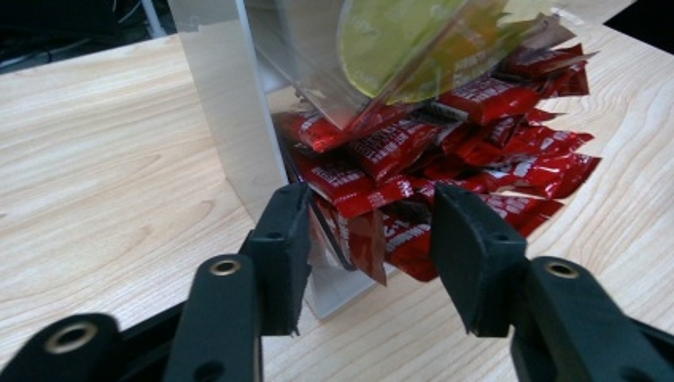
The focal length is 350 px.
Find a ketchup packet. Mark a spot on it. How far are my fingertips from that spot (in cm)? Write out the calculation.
Where the fingertips would meet: at (366, 214), depth ≈ 11.4 cm
Ketchup packet: at (385, 153), depth ≈ 10.5 cm
Forward = object depth - fingertip depth = 10.5 - 11.4 = -0.9 cm
Right of the fingertips ≈ 0.5 cm
Down from the fingertips ≈ -1.9 cm
Total distance = √(forward² + right² + down²) = √((-0.9)² + 0.5² + (-1.9)²) = 2.2 cm
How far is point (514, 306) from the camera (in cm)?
7.3
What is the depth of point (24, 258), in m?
0.205
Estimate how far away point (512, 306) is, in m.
0.073
